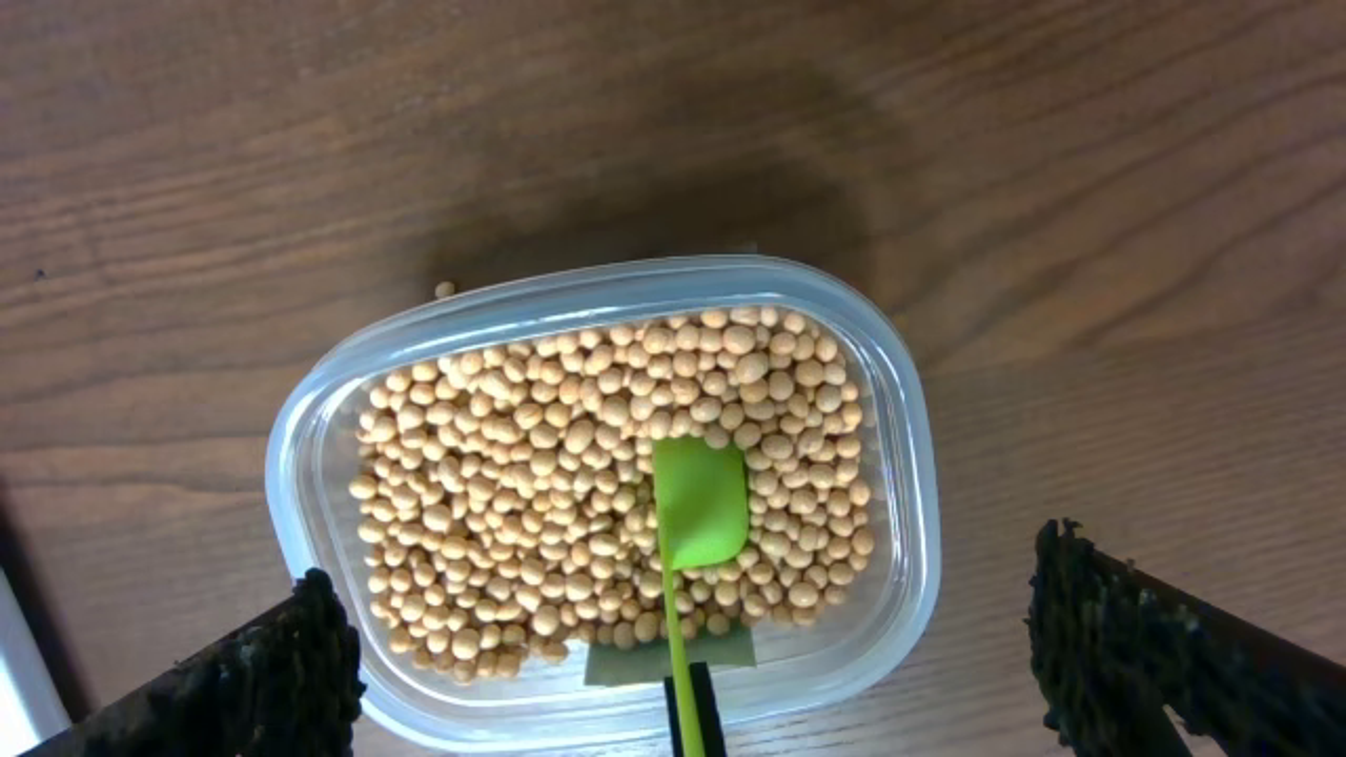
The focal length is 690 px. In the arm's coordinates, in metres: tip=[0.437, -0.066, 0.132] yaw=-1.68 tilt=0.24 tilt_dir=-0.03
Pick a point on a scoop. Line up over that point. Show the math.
Scoop: at (699, 472)
Where the gripper would land: (674, 452)
Offset right in the picture ≈ 0.007 m
Offset up in the picture ≈ -0.004 m
Picture right, in the arm's axes = (cos(yaw), sin(yaw)) = (cos(-1.68), sin(-1.68)) = (-0.109, -0.994)
Picture up, in the arm's axes = (-sin(yaw), cos(yaw)) = (0.994, -0.109)
Move = offset right × picture right + offset up × picture up = 0.007 × (-0.109, -0.994) + (-0.004) × (0.994, -0.109) = (-0.005, -0.007) m
Target = tip + move = (0.437, -0.066) + (-0.005, -0.007) = (0.432, -0.073) m
Length of the move = √((-0.005)² + (-0.007)²) = 0.009 m
Already lined up (within 0.02 m)? 0.009 < 0.02, so yes
